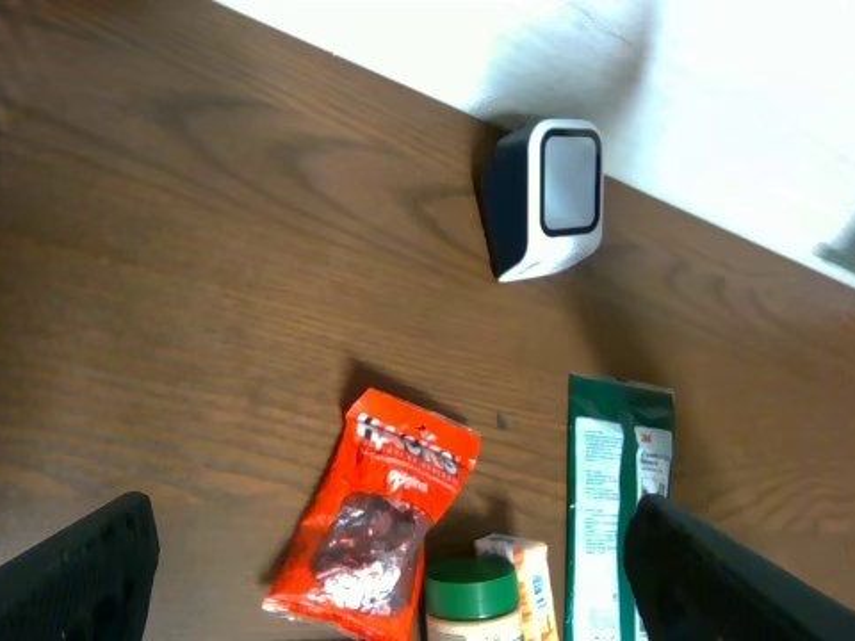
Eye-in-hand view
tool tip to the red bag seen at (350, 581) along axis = 18.8 centimeters
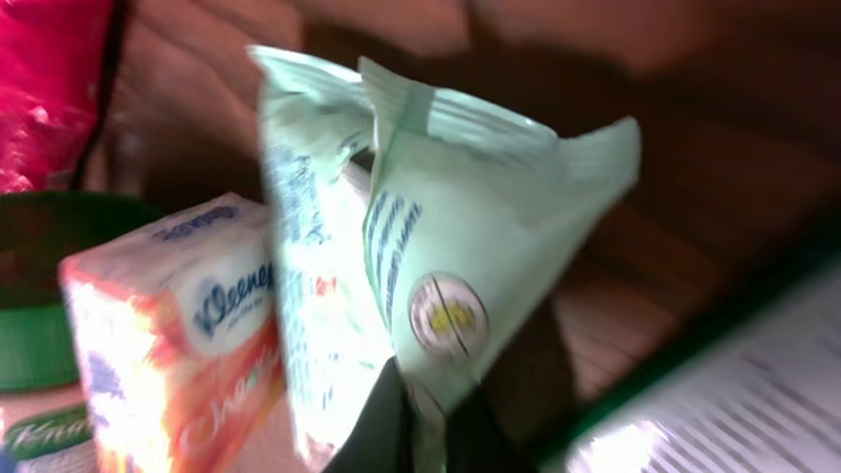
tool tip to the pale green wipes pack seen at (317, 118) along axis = 2.7 centimeters
